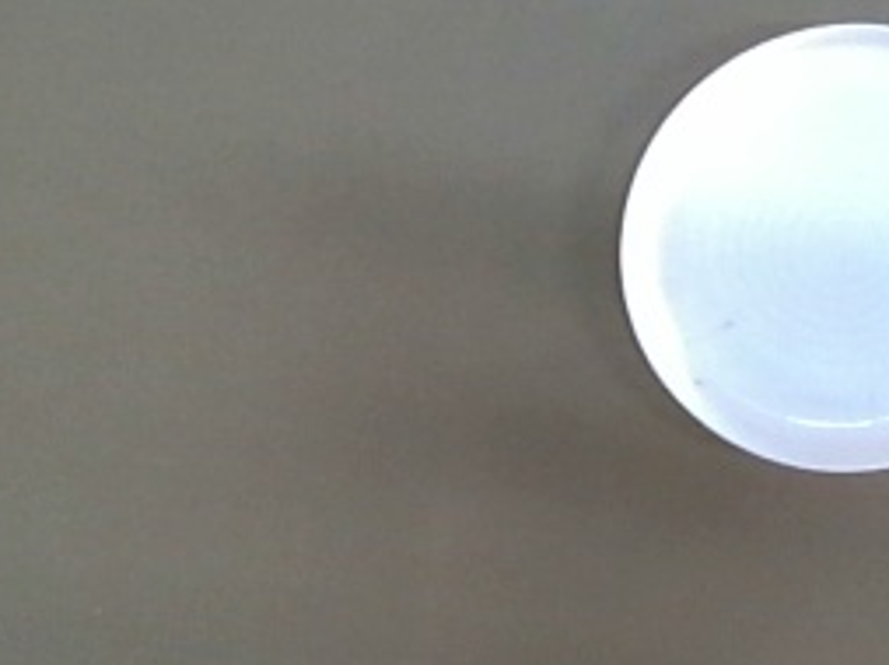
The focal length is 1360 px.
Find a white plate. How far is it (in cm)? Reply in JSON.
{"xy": [852, 222], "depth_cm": 56.4}
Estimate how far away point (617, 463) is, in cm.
59.5
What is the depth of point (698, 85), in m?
0.559
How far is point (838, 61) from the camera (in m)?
0.543
